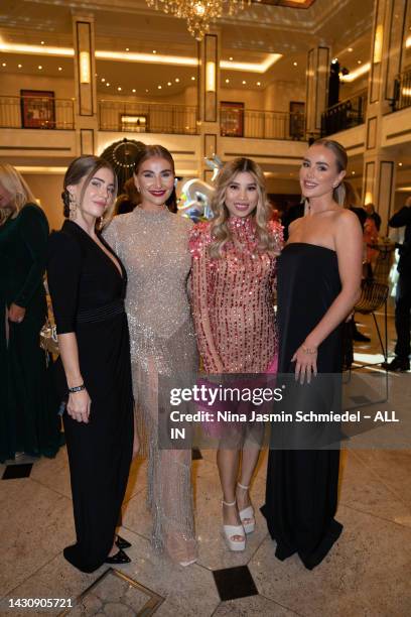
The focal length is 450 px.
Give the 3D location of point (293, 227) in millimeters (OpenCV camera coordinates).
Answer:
(387, -356, 1959)

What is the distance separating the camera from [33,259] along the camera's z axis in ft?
8.17

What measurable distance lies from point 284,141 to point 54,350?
12.5 m

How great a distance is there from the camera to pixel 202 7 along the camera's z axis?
7676 mm

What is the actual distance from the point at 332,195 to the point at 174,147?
11.4 meters

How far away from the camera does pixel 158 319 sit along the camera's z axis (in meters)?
1.78

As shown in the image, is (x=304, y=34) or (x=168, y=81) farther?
(x=168, y=81)

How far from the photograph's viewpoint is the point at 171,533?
1854mm

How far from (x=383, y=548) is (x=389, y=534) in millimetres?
112

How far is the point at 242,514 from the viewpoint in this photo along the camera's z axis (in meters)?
2.09

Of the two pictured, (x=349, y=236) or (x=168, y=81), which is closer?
(x=349, y=236)

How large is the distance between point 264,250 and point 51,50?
49.8 ft

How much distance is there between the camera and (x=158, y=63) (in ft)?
47.1

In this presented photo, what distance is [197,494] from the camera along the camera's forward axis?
237 centimetres

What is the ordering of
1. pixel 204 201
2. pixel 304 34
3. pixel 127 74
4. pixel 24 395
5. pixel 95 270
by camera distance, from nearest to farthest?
pixel 95 270, pixel 24 395, pixel 204 201, pixel 304 34, pixel 127 74

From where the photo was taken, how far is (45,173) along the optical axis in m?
16.5

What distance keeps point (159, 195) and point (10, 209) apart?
1.17 meters

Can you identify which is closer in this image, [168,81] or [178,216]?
[178,216]

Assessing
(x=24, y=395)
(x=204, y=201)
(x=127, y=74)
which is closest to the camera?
(x=24, y=395)

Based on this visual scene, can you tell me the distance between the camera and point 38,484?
244 centimetres

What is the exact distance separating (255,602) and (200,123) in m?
12.2

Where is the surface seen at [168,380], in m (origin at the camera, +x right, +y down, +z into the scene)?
(-0.15, 0.30, 1.83)

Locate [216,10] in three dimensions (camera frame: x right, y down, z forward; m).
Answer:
(0.20, -5.50, 8.26)
